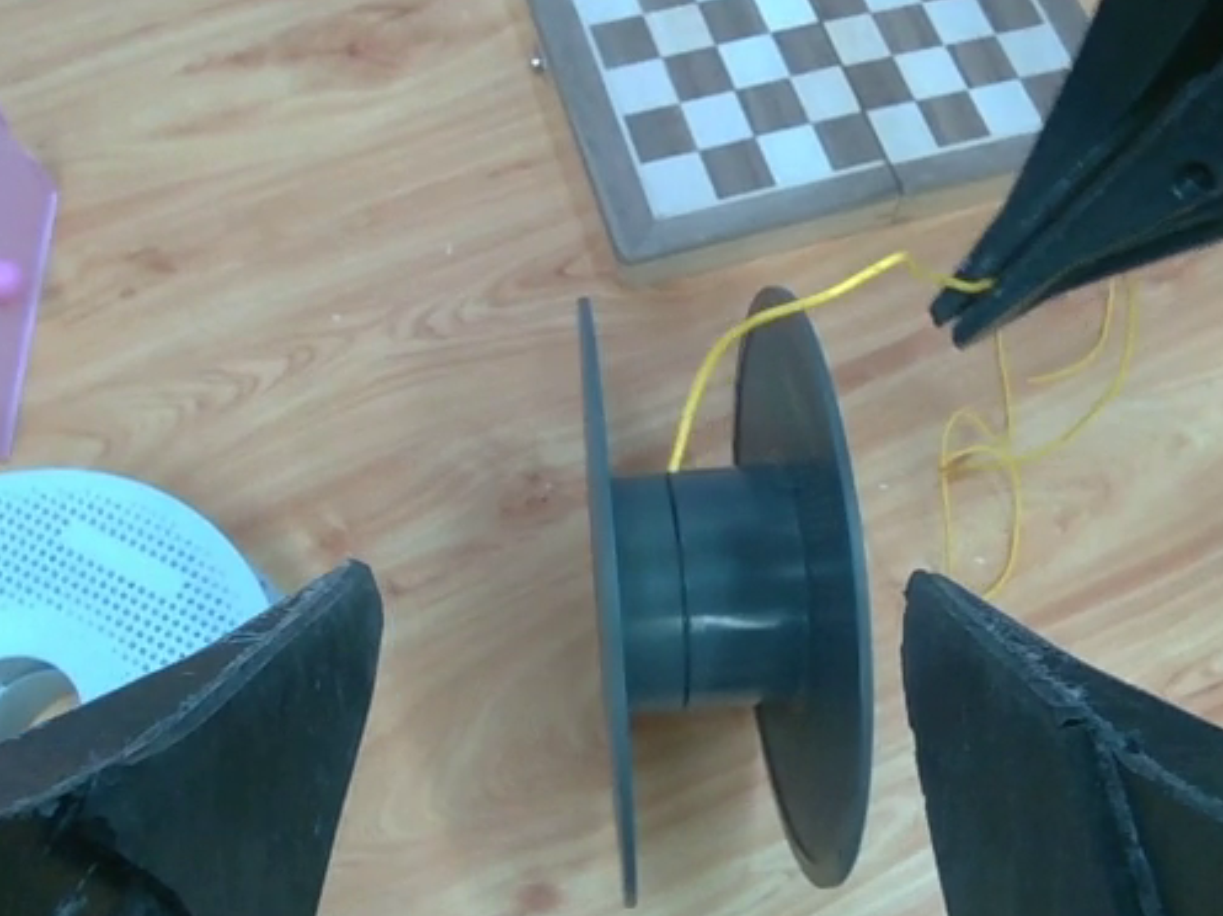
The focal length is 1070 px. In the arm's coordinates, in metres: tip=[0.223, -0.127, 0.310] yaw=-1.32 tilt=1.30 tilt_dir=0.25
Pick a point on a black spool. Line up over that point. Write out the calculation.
Black spool: pixel (724, 542)
Where the gripper would land: (632, 744)
Error right in the image ≈ 0.027 m
Error up in the image ≈ 0.065 m
Image right, in the arm's axes = (cos(yaw), sin(yaw)) = (cos(-1.32), sin(-1.32)) = (0.248, -0.969)
Image up, in the arm's axes = (-sin(yaw), cos(yaw)) = (0.969, 0.248)
Move = error right * image right + error up * image up = 0.027 * (0.248, -0.969) + 0.065 * (0.969, 0.248) = (0.070, -0.010) m
Target = tip + move = (0.223, -0.127) + (0.070, -0.010) = (0.293, -0.137) m
Distance to move = sqrt(0.070^2 + (-0.010)^2) = 0.071 m
Lined up to begin with (within 0.02 m)? 0.071 >= 0.02, so no
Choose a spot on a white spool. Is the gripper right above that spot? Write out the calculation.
White spool: pixel (43, 579)
Where the gripper would land: (632, 744)
Error right in the image ≈ -0.218 m
Error up in the image ≈ 0.070 m
Image right, in the arm's axes = (cos(yaw), sin(yaw)) = (cos(-1.32), sin(-1.32)) = (0.248, -0.969)
Image up, in the arm's axes = (-sin(yaw), cos(yaw)) = (0.969, 0.248)
Move = error right * image right + error up * image up = -0.218 * (0.248, -0.969) + 0.070 * (0.969, 0.248) = (0.014, 0.229) m
Target = tip + move = (0.223, -0.127) + (0.014, 0.229) = (0.237, 0.102) m
Distance to move = sqrt(0.014^2 + 0.229^2) = 0.229 m
Lined up (within 0.02 m)? 0.229 >= 0.02, so no
